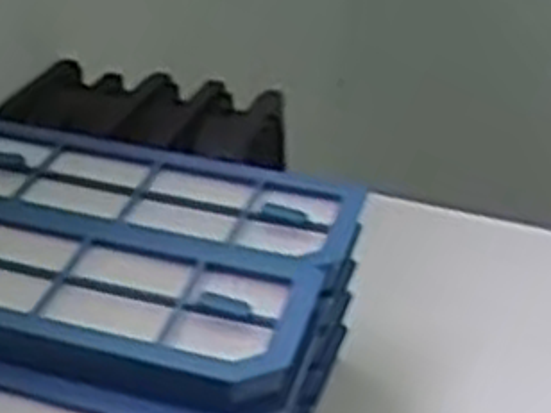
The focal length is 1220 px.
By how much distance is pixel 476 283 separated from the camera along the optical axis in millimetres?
816

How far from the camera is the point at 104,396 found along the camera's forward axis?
18.41 inches

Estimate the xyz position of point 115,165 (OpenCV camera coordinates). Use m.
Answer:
(-0.080, -0.021, 0.606)

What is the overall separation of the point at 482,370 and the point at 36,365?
0.475 m

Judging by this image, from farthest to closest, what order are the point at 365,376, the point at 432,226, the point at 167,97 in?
1. the point at 365,376
2. the point at 432,226
3. the point at 167,97

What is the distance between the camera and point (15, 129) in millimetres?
628

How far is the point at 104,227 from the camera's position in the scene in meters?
0.539

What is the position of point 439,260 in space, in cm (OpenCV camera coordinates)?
(10.6, 3.5, 81.3)

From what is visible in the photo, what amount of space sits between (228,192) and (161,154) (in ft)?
0.132

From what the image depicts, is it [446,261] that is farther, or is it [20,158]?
[446,261]

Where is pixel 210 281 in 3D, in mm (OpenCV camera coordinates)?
(-28, 32, 525)

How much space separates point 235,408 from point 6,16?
51.5 centimetres

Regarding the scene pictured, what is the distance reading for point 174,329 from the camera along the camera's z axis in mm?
500

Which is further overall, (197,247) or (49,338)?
(197,247)

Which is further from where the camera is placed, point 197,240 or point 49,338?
point 197,240

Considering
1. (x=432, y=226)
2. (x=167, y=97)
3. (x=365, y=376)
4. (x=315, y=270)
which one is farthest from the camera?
(x=365, y=376)

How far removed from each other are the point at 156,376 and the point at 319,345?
0.111 m

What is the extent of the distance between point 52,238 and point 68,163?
75 mm

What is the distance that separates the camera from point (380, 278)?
844mm

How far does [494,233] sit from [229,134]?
7.43 inches

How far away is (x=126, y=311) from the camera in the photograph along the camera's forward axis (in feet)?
1.661

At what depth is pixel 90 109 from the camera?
0.722 m

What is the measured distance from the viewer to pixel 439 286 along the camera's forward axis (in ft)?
2.722
